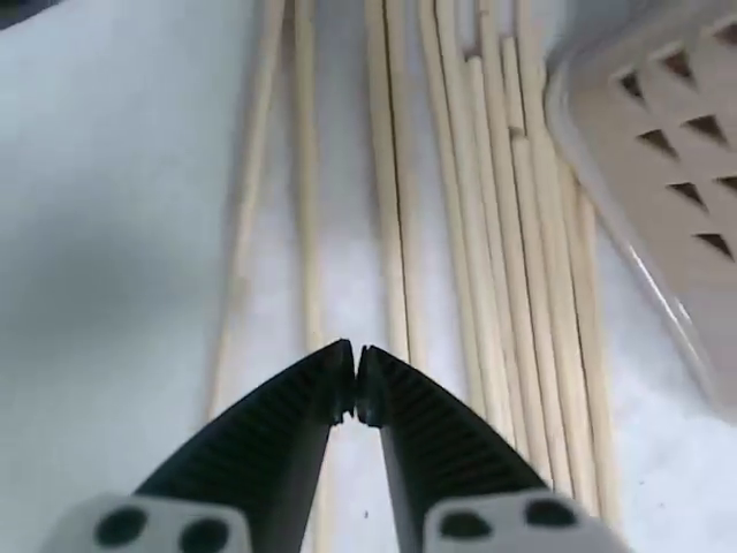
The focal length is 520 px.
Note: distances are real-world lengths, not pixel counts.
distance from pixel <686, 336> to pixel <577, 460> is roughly 5.6 centimeters
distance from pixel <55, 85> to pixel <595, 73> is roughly 15.4 centimeters
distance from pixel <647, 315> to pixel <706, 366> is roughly 2.4 centimeters
